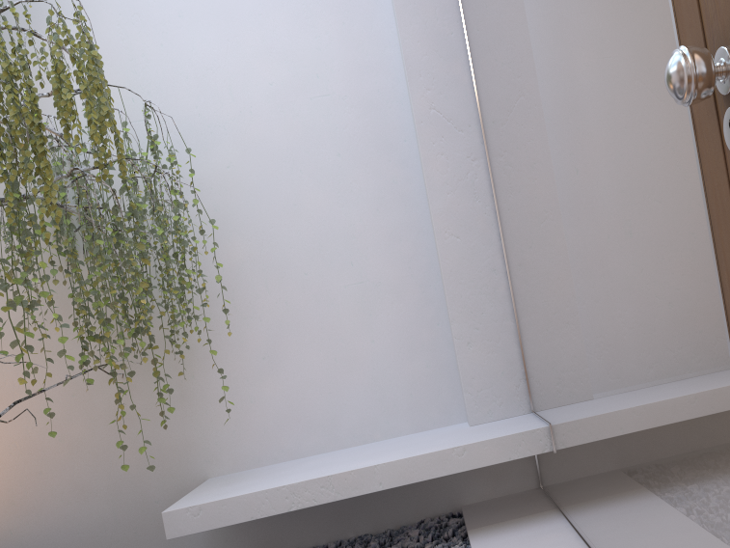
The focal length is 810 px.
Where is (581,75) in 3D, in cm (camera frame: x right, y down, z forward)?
(45, -44, 174)

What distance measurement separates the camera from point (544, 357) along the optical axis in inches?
117

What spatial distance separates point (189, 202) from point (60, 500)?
1393 millimetres

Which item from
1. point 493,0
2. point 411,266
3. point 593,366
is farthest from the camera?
point 411,266

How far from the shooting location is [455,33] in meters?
3.76

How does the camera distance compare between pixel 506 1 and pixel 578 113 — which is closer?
pixel 578 113

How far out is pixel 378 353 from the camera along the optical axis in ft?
12.7

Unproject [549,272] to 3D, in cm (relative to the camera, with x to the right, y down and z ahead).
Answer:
(58, -1, 256)

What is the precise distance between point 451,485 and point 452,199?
1.34 m

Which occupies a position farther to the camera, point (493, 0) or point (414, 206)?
point (414, 206)

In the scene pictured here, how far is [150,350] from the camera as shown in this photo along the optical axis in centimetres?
393

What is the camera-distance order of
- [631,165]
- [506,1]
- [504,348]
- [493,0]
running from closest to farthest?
[631,165]
[506,1]
[493,0]
[504,348]

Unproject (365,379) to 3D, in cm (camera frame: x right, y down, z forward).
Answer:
(2, 49, 386)

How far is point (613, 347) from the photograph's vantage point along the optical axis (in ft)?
6.01

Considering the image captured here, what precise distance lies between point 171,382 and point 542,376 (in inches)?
67.3

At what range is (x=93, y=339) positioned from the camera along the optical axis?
3406 mm

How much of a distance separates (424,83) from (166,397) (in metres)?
1.79

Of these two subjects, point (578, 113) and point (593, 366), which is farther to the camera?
point (593, 366)

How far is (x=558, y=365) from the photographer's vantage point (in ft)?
8.77

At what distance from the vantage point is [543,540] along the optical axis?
2894 mm

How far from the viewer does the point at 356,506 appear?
12.6 ft

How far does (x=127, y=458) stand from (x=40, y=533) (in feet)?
1.49

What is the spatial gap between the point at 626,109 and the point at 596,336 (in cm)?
74
